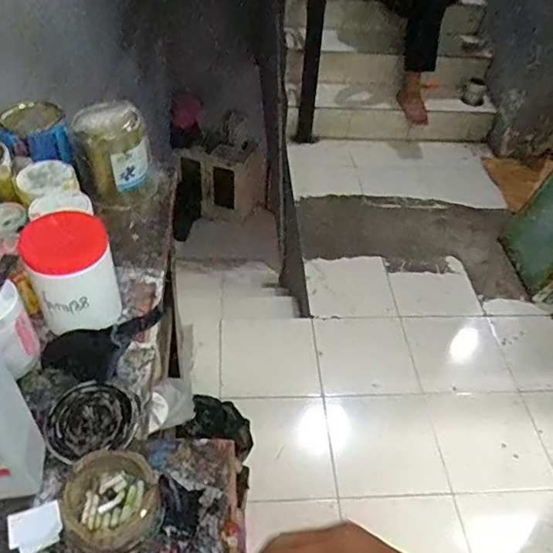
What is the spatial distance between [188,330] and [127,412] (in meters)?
1.124

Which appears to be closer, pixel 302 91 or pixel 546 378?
pixel 546 378

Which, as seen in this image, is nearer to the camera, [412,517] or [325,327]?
[412,517]

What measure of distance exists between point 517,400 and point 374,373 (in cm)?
43.1

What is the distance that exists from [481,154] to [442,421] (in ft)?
4.204

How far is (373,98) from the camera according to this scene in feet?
7.665

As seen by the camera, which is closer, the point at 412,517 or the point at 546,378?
the point at 412,517

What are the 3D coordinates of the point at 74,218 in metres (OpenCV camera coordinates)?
(-0.255, -0.073, 0.687)

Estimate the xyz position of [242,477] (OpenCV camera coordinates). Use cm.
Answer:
(-7.6, 45.4, 122.7)

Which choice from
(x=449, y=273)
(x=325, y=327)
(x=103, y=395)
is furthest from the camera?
(x=449, y=273)

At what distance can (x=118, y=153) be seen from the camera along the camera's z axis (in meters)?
0.845

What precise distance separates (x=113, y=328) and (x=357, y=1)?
1.927 metres

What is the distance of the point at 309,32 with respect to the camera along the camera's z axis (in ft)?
7.708

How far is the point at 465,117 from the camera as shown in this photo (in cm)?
236.0

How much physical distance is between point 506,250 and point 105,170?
146.6 cm

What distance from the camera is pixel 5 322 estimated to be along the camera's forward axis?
61.9cm

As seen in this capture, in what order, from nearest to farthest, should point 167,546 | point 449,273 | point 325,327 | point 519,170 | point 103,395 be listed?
point 167,546, point 103,395, point 325,327, point 449,273, point 519,170

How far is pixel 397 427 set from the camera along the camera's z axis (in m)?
1.545

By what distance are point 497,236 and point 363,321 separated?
0.577 metres

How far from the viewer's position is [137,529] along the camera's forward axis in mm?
544

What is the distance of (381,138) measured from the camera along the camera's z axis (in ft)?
8.346

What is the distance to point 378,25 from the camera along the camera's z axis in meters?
2.171

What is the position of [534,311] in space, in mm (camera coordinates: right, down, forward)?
(868, 118, 1831)
